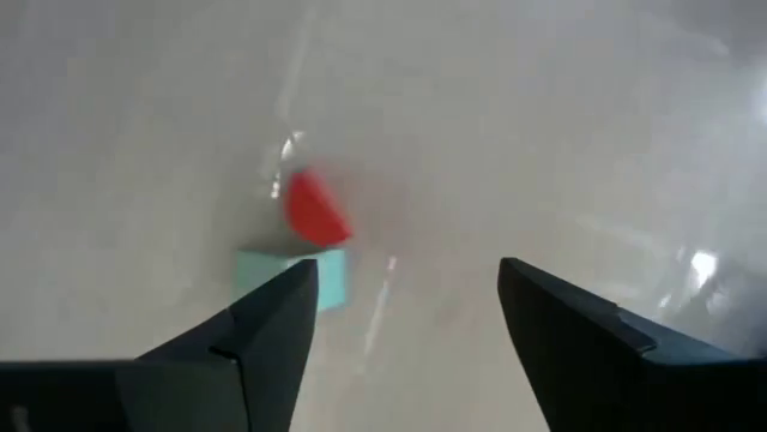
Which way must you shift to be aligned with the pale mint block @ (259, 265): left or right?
Left.
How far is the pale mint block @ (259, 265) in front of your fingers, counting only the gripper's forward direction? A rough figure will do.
Roughly 3 inches.
